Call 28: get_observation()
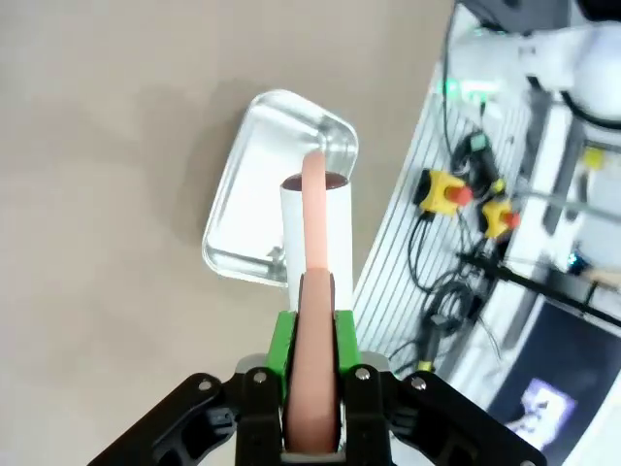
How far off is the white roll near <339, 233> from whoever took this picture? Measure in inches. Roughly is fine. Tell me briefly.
Depth: 8 in.

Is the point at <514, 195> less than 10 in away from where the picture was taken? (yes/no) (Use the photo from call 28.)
no

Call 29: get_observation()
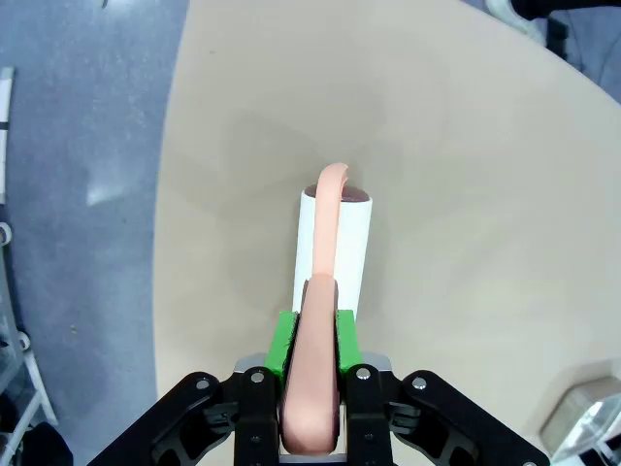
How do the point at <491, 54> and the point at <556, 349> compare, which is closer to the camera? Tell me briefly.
The point at <491, 54> is in front.

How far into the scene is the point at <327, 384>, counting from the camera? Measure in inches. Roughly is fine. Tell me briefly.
The camera is 4 in from the point at <327, 384>.

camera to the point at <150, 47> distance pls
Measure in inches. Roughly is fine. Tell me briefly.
35 in, roughly.

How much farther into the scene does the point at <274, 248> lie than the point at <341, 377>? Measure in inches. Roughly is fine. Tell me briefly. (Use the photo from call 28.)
Looks like 12 in.

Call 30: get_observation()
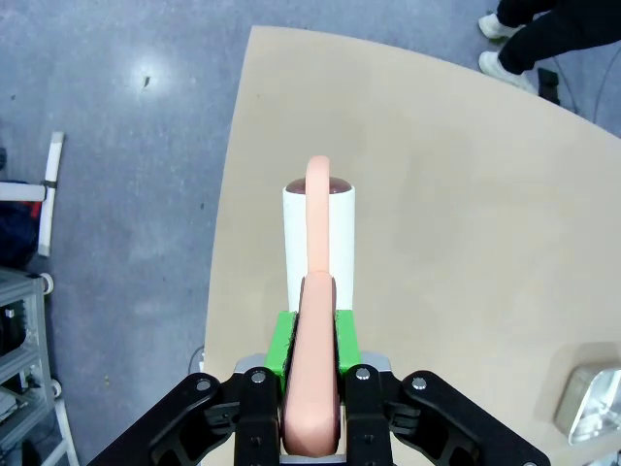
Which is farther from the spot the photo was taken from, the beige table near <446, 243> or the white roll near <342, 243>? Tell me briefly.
That's the beige table.

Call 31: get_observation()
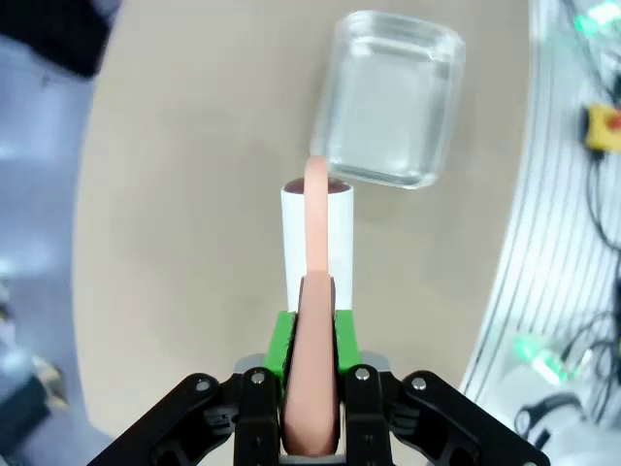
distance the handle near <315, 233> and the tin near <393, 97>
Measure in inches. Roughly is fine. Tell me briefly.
Somewhere around 11 in.

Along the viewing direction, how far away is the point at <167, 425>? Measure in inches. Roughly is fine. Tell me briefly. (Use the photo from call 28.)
I'd estimate 3 in.

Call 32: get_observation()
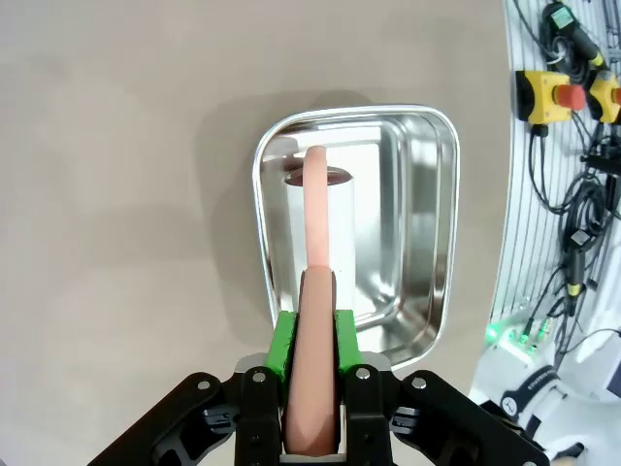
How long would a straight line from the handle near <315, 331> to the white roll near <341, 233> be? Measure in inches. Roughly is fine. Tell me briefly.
3 in

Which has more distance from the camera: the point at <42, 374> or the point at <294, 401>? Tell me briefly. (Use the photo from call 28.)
The point at <42, 374> is more distant.

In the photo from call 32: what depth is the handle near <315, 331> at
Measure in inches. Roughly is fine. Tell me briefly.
Estimated at 5 in.

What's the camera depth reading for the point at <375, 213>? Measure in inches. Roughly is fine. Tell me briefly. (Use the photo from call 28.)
About 19 in.

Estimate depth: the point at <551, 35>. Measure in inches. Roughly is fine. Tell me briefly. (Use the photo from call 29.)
It's about 43 in away.

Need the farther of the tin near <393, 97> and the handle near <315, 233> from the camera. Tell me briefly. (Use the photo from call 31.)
The tin is the farther one.

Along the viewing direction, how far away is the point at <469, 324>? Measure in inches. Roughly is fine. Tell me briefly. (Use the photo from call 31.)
Somewhere near 16 in.

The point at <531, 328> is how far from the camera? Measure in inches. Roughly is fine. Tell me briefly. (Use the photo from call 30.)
Close to 15 in.

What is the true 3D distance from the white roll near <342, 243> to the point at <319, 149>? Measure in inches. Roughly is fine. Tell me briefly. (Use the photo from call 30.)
I get 7 in.

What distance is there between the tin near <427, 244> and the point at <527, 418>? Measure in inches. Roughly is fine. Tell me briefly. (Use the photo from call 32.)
My estimate is 19 in.

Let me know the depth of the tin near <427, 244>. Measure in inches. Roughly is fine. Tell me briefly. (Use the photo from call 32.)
10 in or so.

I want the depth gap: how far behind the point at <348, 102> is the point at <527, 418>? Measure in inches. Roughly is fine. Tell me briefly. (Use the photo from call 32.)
I'd say 10 in.

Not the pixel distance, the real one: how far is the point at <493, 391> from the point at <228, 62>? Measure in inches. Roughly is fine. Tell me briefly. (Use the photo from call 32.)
Roughly 26 in in a straight line.

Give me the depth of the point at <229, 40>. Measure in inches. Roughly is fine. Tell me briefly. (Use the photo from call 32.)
It's roughly 7 in from the lens.

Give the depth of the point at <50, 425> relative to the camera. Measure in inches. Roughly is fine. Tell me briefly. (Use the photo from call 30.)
It's about 47 in away.

